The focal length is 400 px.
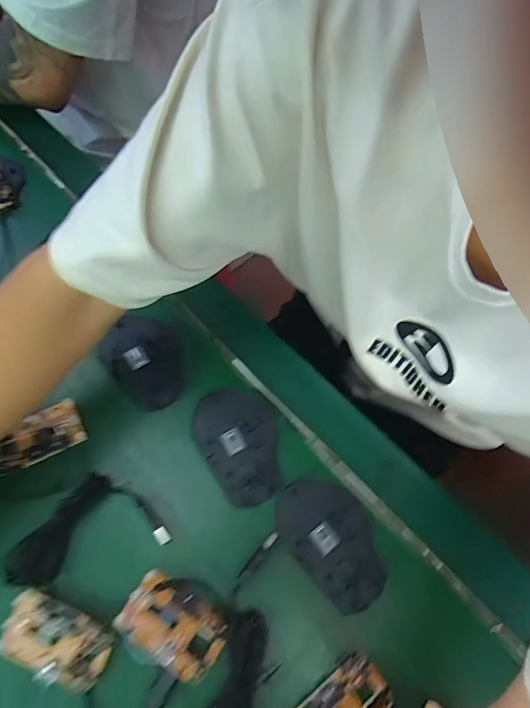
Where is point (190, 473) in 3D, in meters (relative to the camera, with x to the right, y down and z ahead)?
(-0.069, 0.110, 0.367)

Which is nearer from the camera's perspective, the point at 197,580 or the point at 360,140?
the point at 360,140

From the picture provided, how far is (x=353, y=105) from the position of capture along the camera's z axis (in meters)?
0.208

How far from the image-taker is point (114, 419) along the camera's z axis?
389 millimetres

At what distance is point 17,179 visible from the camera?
51.1 cm

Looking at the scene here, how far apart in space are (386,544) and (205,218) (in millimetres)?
307

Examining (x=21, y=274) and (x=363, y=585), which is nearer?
(x=21, y=274)

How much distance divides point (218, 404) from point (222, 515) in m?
0.103

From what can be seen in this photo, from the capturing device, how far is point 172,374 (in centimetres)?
40.3

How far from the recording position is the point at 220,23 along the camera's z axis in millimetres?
211

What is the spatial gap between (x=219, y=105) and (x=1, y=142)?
48.9 cm

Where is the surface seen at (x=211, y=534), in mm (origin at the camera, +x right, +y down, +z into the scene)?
(-47, 157, 344)

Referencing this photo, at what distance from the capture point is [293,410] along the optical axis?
1.328 ft

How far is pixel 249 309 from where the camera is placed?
65.2cm

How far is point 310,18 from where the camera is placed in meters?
0.190

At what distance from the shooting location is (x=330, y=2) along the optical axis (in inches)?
7.39

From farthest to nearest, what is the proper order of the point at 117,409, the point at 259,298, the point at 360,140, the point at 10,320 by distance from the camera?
the point at 259,298, the point at 117,409, the point at 10,320, the point at 360,140

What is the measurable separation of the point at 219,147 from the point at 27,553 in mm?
333

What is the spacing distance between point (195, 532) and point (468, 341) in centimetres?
26.6

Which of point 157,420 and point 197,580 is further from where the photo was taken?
point 157,420

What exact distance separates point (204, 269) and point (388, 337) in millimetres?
161

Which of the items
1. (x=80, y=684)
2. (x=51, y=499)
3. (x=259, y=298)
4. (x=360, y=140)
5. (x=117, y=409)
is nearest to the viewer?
(x=360, y=140)

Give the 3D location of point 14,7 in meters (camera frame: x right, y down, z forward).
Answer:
(-0.302, -0.415, 0.488)
